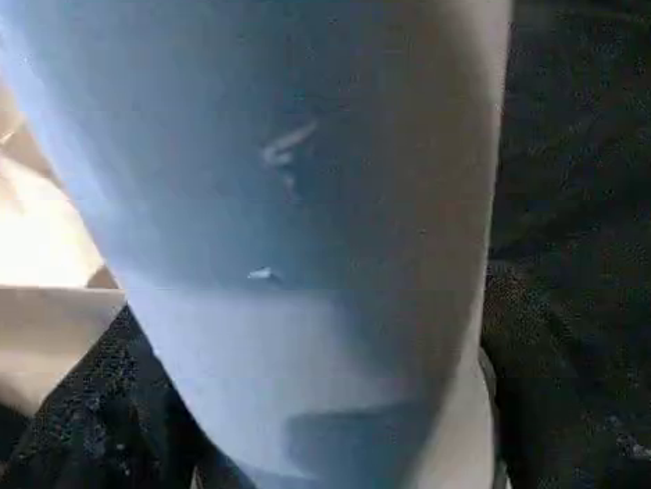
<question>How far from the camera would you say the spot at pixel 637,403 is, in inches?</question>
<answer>2.6</answer>
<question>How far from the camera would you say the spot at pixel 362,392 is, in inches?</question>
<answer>2.5</answer>
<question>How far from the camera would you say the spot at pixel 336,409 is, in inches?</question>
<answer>2.5</answer>
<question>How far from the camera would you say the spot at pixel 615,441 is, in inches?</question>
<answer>2.5</answer>
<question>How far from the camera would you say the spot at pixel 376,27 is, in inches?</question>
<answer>1.8</answer>
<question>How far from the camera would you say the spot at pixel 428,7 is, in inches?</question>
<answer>1.8</answer>
